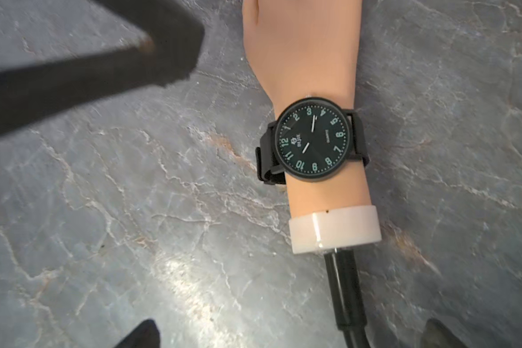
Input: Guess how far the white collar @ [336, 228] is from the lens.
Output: 0.142 m.
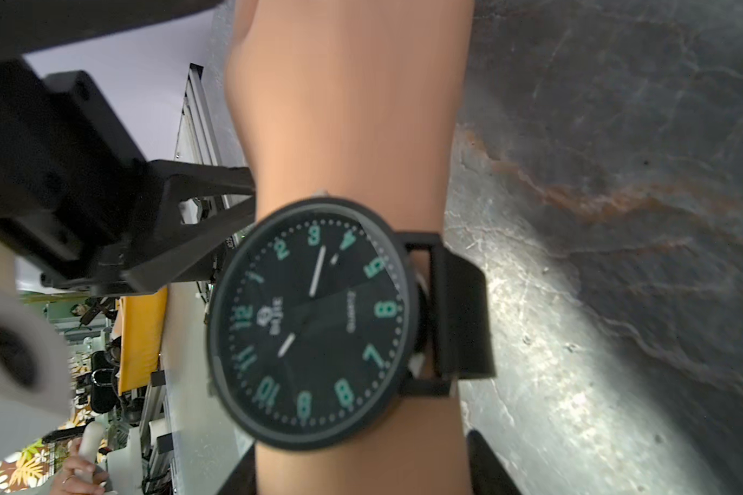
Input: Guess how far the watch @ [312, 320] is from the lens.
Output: 0.073 m.
